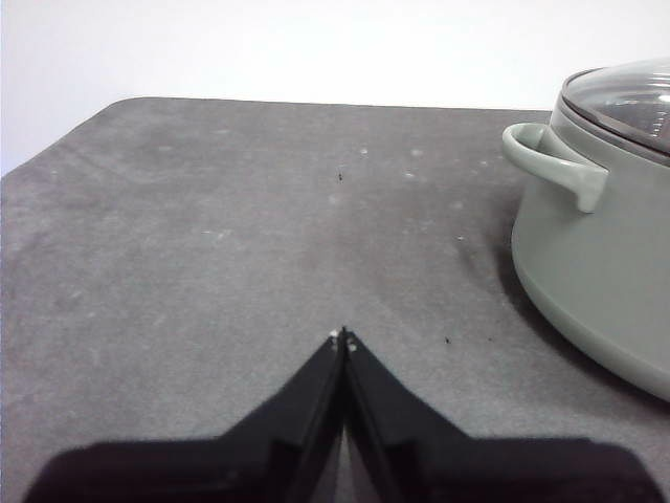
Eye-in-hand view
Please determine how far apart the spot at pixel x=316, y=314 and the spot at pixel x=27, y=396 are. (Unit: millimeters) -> about 169 mm
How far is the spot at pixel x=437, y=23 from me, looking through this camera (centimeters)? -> about 68.7 cm
